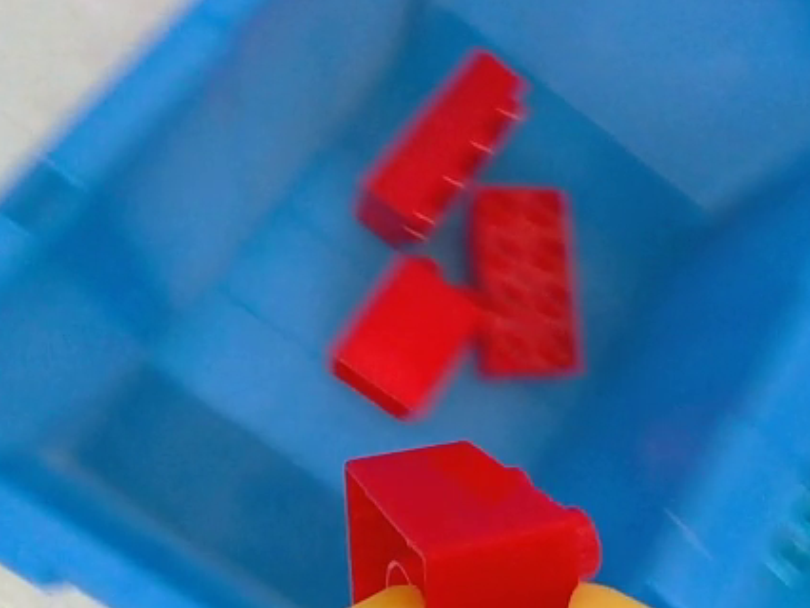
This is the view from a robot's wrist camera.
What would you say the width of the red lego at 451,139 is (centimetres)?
2.4 centimetres

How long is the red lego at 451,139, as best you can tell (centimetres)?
6.9 centimetres

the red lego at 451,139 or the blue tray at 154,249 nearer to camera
the blue tray

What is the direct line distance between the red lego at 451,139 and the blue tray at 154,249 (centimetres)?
9.8 centimetres

